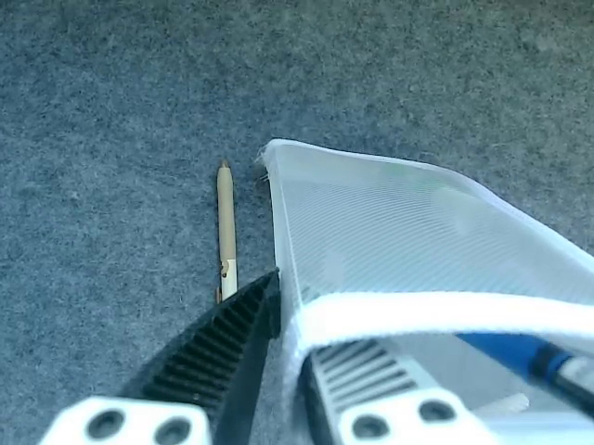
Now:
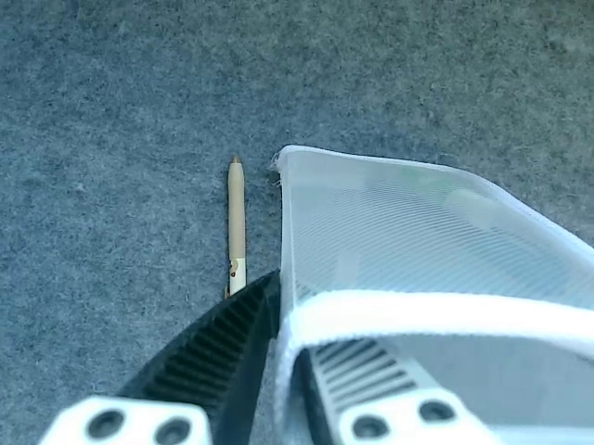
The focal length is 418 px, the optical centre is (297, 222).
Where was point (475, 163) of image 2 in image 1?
[455, 161]
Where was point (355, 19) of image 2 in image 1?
[336, 26]
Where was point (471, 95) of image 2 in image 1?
[449, 96]
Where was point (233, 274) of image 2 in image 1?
[224, 275]
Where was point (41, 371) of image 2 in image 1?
[40, 374]
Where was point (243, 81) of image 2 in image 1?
[229, 88]
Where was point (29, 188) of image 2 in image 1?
[24, 198]
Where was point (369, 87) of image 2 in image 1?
[351, 91]
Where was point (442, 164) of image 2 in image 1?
[423, 162]
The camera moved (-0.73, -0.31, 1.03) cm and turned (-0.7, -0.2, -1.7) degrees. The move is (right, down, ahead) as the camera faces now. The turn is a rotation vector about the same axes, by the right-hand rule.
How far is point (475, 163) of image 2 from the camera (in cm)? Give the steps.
Match in image 1: (455, 161)
Lens distortion: small
With the camera's turn undone = (455, 161) rotated by (0.7, 0.2, 1.7) degrees = (459, 160)
Disparity in x = 459 - 475 = -16 px
Pixels from centre = 459 - 297 = 162 px
Depth = (focal length × move right - pixels from centre × move ahead) / disparity = (418 × (-0.73) - 162 × 1.03) / (-16) = (-305.14 - 166.86) / (-16) = -472 / (-16) = 29.5 cm
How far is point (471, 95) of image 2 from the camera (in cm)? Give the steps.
Match in image 1: (449, 96)
Lens distortion: small
With the camera's turn undone = (449, 96) rotated by (0.7, 0.2, 1.7) degrees = (455, 95)
Disparity in x = 455 - 471 = -16 px
Pixels from centre = 455 - 297 = 158 px
Depth = (focal length × move right - pixels from centre × move ahead) / disparity = (418 × (-0.73) - 158 × 1.03) / (-16) = (-305.14 - 162.74) / (-16) = -467.88 / (-16) = 29.2 cm
